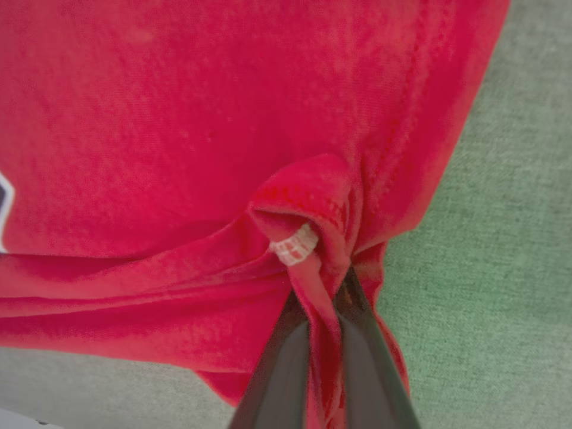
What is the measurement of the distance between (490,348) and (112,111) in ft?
0.438

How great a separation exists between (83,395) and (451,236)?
17.9 cm

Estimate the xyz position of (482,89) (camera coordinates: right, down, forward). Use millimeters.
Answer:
(46, -30, 63)

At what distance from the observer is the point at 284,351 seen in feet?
0.206

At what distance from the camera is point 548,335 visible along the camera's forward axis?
0.080 meters

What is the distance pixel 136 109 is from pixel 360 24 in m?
0.061

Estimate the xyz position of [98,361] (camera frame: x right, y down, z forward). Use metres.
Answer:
(-0.080, 0.063, 0.134)

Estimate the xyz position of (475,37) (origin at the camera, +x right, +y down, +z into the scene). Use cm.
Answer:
(4.1, -3.8, 5.8)

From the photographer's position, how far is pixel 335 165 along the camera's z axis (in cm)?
7.2

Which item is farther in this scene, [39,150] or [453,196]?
[39,150]

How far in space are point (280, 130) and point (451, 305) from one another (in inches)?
2.84

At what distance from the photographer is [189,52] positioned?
0.242ft

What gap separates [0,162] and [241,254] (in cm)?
8.3

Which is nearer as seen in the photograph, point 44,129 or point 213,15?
point 213,15

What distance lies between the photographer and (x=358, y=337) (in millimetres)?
63

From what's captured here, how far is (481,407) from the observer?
9.6 cm

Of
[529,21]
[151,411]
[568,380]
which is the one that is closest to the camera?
[529,21]

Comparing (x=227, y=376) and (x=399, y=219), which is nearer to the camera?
(x=399, y=219)

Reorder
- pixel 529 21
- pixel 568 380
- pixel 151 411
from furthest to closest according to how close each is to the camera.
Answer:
pixel 151 411, pixel 568 380, pixel 529 21

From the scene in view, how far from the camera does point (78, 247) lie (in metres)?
0.105

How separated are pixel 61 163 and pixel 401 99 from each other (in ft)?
0.326

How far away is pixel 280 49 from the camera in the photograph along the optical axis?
0.068 meters

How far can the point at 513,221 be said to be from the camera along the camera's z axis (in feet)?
0.234
